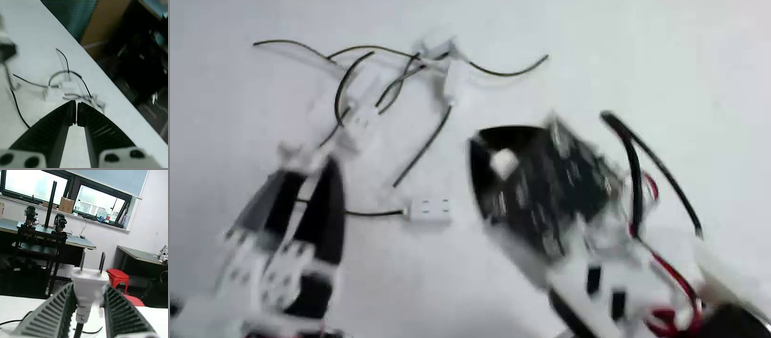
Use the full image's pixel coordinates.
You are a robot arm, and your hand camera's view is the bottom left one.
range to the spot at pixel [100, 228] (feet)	7.8
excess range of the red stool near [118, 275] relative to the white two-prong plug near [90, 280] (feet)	6.5
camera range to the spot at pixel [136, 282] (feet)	8.5
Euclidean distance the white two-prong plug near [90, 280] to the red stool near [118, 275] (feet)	6.7
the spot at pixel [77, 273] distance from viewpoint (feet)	0.4
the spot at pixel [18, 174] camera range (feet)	6.7
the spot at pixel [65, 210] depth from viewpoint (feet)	7.2
